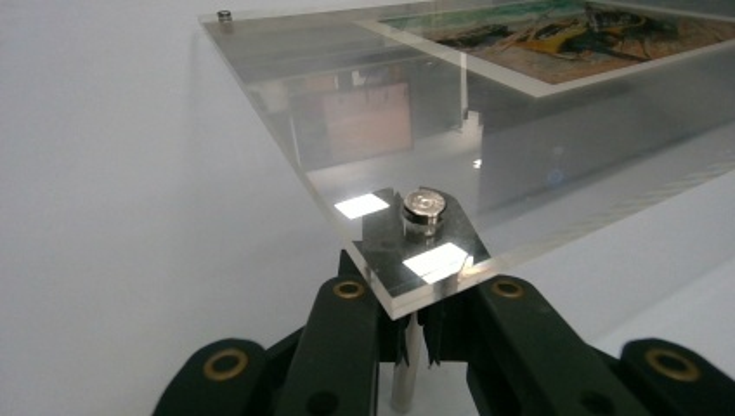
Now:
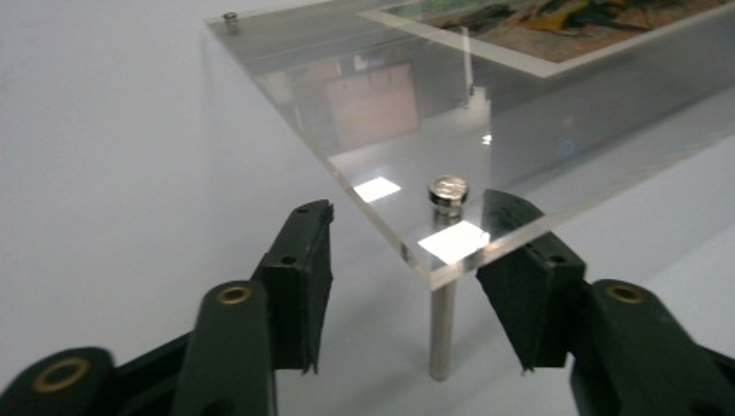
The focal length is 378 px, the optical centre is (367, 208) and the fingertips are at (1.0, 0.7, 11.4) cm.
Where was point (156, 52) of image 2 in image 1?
[145, 45]
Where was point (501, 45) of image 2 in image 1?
[497, 63]
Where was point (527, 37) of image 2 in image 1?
[524, 57]
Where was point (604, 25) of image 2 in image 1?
[601, 52]
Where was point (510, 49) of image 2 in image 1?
[505, 67]
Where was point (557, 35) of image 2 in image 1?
[553, 58]
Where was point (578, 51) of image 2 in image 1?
[574, 74]
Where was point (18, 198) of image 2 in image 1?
out of view
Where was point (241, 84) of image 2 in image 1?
[229, 84]
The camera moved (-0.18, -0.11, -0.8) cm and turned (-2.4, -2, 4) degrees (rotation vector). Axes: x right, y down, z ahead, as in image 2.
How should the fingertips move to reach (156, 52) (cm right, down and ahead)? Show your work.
Match in image 1: (145, 45)
Lens distortion: small, but the shift is too small to rely on once the turn is undone
Depth ≈ 22.5 cm
Right of the camera ≈ -12.7 cm
Down from the camera ≈ -9.4 cm
From the fingertips = (right, down, depth) − fingertips = (-12.7, -9.4, 22.5) − (1.0, 0.7, 11.4) = (-13.7, -10.1, 11.1) cm
If I closed now, would that point be between the fingertips? no
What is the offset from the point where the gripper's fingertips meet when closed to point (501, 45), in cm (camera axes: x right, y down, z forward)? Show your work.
Match in image 1: (497, 63)
Lens distortion: small
Without the rotation = (497, 63) rotated by (2.4, 2, -4) degrees = (503, 33)
Parallax in y = 33 − 45 = -12 px
Pixels from centre = 33 − 208 = -175 px
Depth = (focal length × move down − pixels from centre × move ahead) ÷ parallax = (378 × (-0.11) − (-175) × (-0.8)) ÷ (-12) = (-41.58 − 140) ÷ (-12) = -181.58 ÷ (-12) = 15.1 cm
Right of the camera = (x − centre x) × depth ÷ focal length = (501 − 367) × 15.1 ÷ 378 = 5.4 cm
Down from the camera = (y − centre y) × depth ÷ focal length = (45 − 208) × 15.1 ÷ 378 = -6.5 cm
From the fingertips = (right, down, depth) − fingertips = (5.4, -6.5, 15.1) − (1.0, 0.7, 11.4) = (4.4, -7.2, 3.7) cm
If I closed now, would that point be between the fingertips? no
